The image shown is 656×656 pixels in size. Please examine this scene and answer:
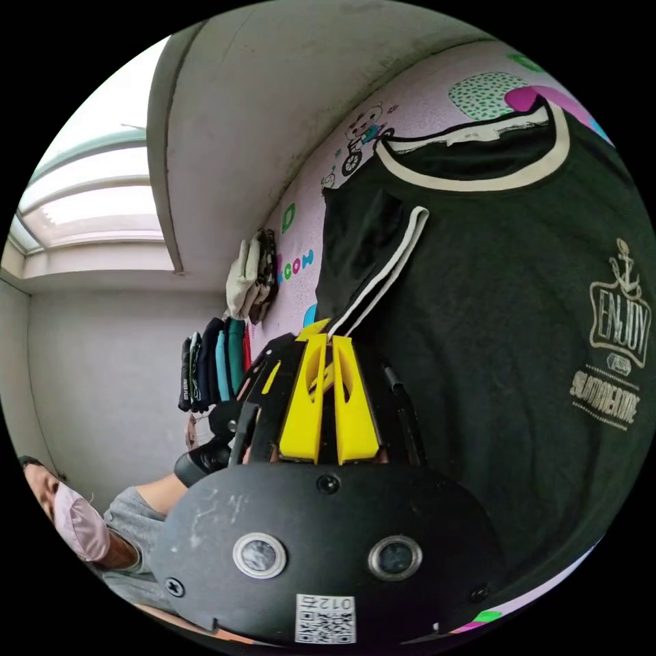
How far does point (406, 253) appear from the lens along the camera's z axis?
0.614 feet

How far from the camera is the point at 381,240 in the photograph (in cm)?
21.5

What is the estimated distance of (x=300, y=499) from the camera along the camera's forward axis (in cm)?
4.0

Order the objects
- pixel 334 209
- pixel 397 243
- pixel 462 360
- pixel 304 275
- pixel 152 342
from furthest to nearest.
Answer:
pixel 152 342, pixel 304 275, pixel 334 209, pixel 397 243, pixel 462 360

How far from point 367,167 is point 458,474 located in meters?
0.438

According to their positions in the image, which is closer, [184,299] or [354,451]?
[354,451]

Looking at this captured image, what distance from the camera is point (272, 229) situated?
67.3 centimetres

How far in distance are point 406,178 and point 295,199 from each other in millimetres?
430

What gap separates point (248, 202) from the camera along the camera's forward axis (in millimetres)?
645

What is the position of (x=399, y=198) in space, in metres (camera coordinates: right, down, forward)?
(0.094, -0.172, 0.198)

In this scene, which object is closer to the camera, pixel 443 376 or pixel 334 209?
pixel 443 376

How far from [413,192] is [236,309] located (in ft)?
2.009

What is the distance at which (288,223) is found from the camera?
0.540 meters

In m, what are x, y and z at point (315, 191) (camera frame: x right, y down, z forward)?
(-0.025, -0.356, 0.406)

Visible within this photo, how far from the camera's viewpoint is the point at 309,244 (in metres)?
0.418

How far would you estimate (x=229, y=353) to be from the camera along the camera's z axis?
0.852 metres

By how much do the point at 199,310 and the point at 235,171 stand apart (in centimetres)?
167.0

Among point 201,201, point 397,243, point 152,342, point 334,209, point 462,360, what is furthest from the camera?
point 152,342

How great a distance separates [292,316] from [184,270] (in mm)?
1302

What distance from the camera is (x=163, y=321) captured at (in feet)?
5.062

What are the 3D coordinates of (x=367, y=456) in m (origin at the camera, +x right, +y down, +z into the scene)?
(0.014, 0.042, 0.058)

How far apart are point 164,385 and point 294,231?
1.956 metres

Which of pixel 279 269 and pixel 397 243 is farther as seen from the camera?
pixel 279 269
